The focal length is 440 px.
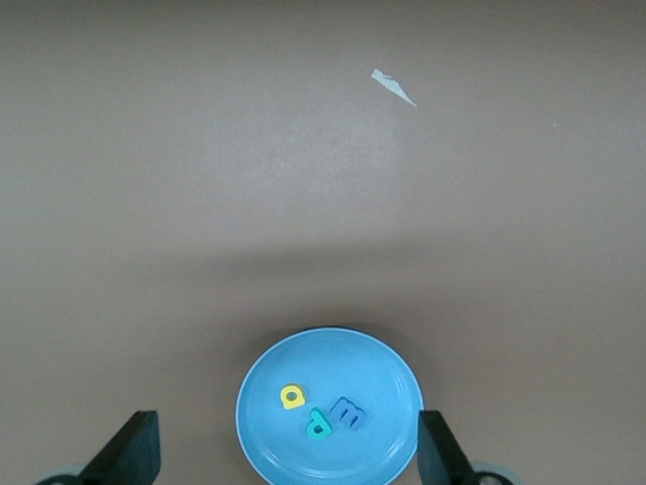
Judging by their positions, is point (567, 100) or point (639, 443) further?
point (639, 443)

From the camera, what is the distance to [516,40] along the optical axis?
442 mm

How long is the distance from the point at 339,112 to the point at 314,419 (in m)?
0.324

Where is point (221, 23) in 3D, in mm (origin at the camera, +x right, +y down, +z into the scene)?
(-100, -216, 435)

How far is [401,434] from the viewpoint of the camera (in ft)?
1.539

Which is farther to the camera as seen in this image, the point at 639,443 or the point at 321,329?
the point at 639,443

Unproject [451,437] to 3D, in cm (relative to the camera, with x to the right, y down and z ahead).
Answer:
(3.8, 5.8, 12.8)

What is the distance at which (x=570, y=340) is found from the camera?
47.5 cm

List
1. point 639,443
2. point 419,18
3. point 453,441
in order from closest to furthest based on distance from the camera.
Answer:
1. point 453,441
2. point 419,18
3. point 639,443

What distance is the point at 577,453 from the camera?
48.9 centimetres

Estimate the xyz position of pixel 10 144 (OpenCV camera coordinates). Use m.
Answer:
(-0.318, -0.100, 0.442)

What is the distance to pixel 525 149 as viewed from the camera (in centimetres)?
45.3

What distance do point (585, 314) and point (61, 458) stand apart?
1.963ft

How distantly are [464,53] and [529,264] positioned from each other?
22.7cm

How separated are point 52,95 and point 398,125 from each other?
0.349m

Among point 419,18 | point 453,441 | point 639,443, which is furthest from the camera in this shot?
point 639,443

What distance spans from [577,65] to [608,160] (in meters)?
0.101

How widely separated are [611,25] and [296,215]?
365mm

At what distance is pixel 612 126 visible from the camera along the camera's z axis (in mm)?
452

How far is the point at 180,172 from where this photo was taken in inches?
17.67

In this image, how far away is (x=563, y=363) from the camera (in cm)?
47.7

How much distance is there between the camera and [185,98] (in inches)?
17.37

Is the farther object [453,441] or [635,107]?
[635,107]
